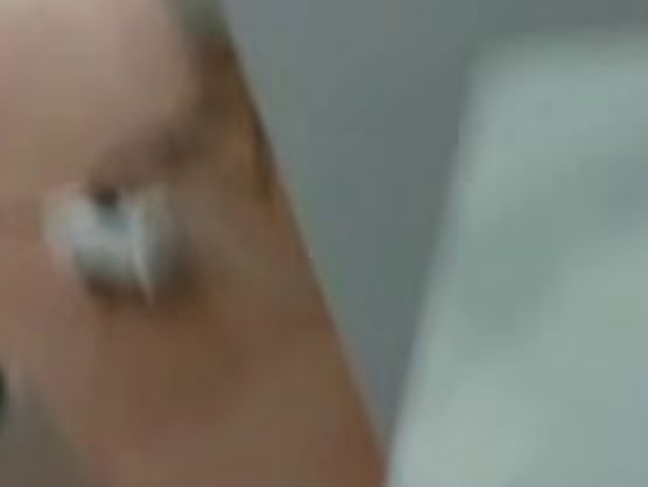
**Tell me how far into the scene pixel (150, 403) sits, measured from the camera.**
Somewhere near 151.9 cm.

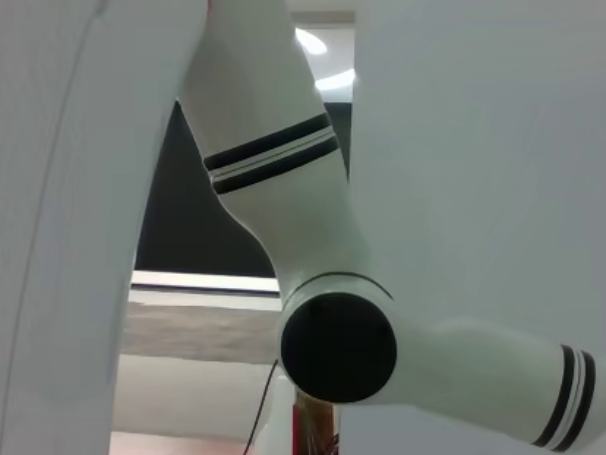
**Tell me how far into the scene pixel (434, 66) sits, measured from the camera.**
Somewhere near 72.0 cm.

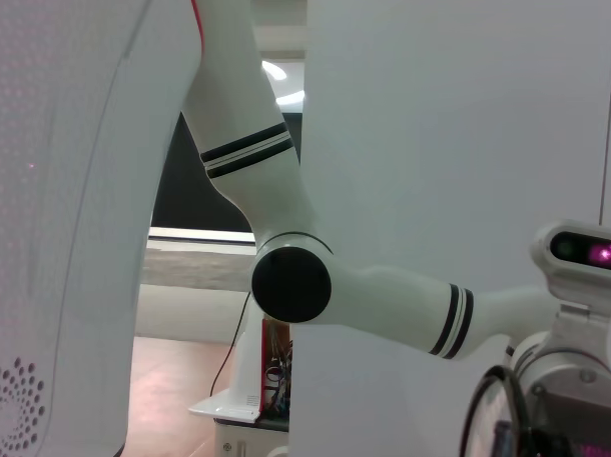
**Tell me how far into the scene pixel (123, 132) sits, measured from the camera.**
Somewhere near 28.0 cm.

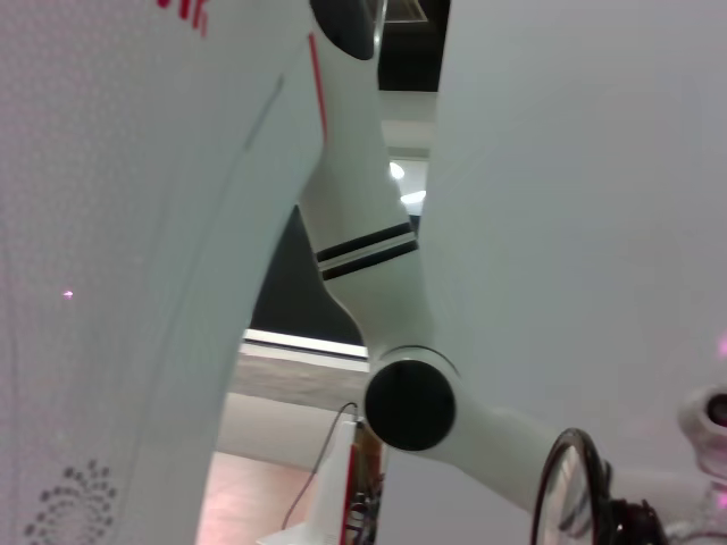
**Tell me how far into the scene pixel (66, 492) sits, measured from the camera.**
Somewhere near 21.5 cm.

